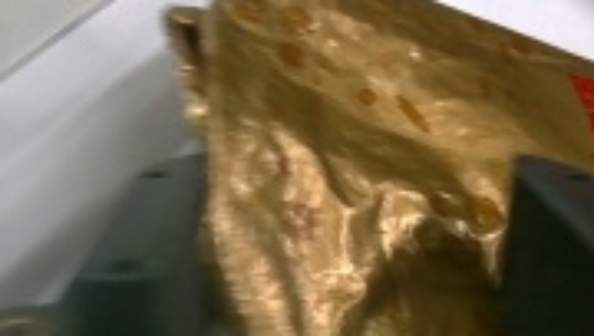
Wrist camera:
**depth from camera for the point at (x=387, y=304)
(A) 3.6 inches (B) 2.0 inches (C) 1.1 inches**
A

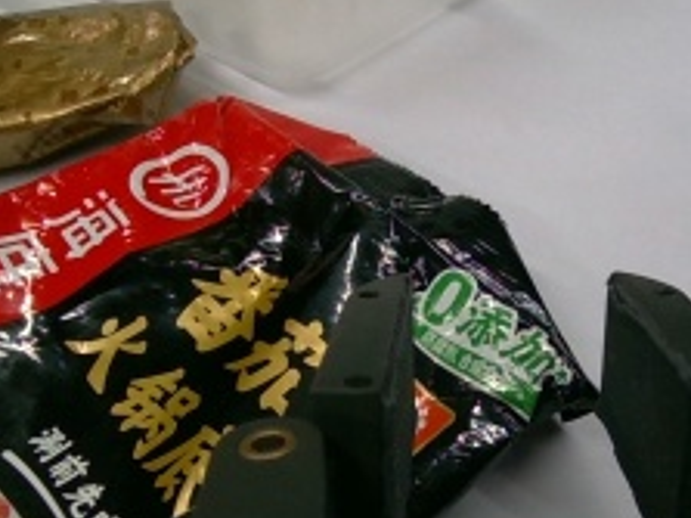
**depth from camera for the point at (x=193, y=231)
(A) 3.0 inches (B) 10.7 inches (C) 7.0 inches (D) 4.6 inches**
C

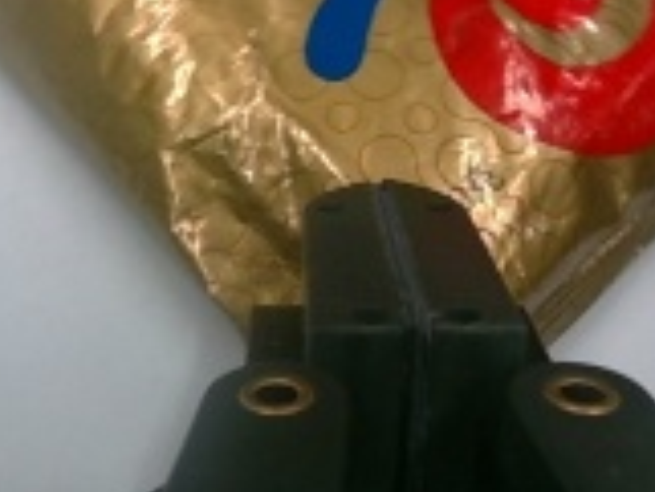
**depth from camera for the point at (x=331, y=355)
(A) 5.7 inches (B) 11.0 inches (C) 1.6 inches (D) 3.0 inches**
D

